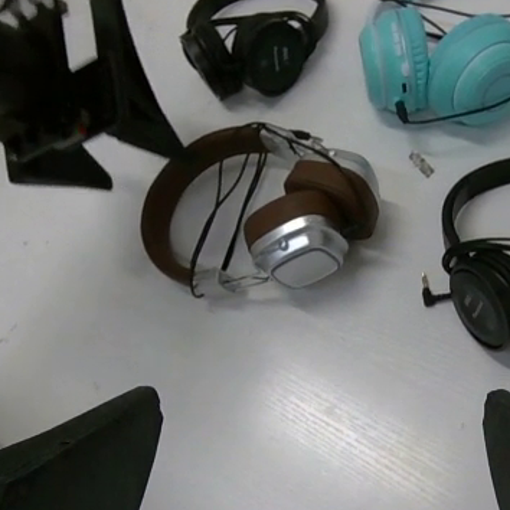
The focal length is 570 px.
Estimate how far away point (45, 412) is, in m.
0.482
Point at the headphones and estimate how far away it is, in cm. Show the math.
Pixel: (273, 45)
Opposite edges: (182, 43), (316, 43)
Span in pixels = 316 - 182 = 134 px
Real span: about 12.7 cm
Distance from the camera = focal length * real span / span in pixels = 570 * 12.7 / 134 = 54.0 cm
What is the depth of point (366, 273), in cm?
46.2
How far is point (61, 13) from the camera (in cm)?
36.8
